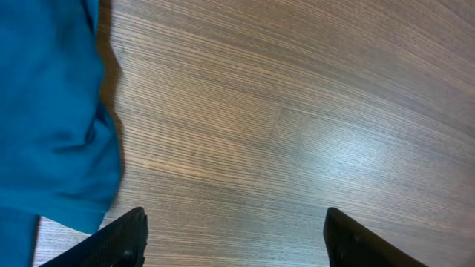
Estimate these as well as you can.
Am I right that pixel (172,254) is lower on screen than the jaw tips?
Yes.
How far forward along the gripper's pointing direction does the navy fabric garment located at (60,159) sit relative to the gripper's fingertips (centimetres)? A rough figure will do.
About 9 centimetres.
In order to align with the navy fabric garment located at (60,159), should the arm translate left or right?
Left.
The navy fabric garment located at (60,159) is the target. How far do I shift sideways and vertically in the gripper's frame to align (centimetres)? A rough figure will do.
Left 14 centimetres and down 3 centimetres.
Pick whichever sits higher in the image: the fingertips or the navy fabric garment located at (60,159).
The navy fabric garment located at (60,159).
